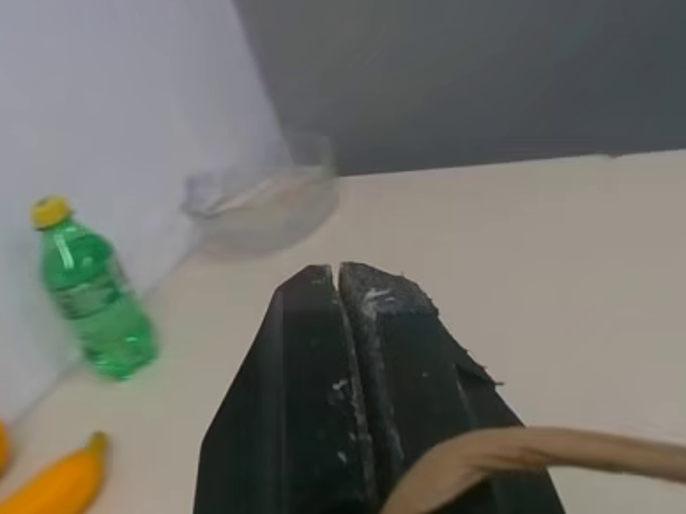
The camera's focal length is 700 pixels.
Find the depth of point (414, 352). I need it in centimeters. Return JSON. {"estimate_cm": 7.3}
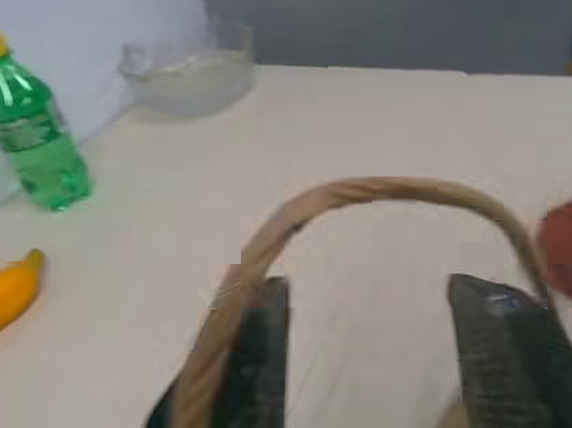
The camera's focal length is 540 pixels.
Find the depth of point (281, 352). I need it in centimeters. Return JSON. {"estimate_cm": 8.1}
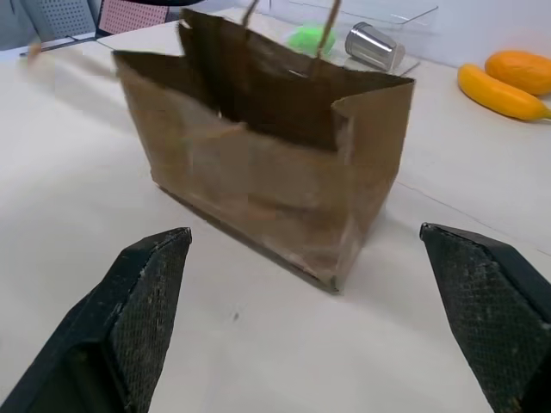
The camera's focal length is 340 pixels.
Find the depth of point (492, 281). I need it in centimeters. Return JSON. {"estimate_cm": 6.9}
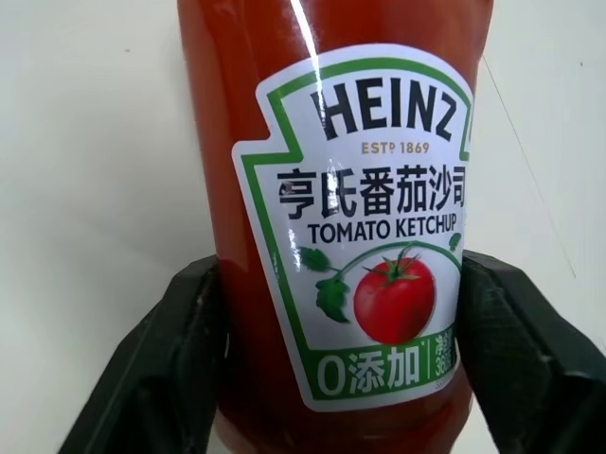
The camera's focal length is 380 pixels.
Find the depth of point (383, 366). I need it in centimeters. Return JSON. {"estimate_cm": 6.8}
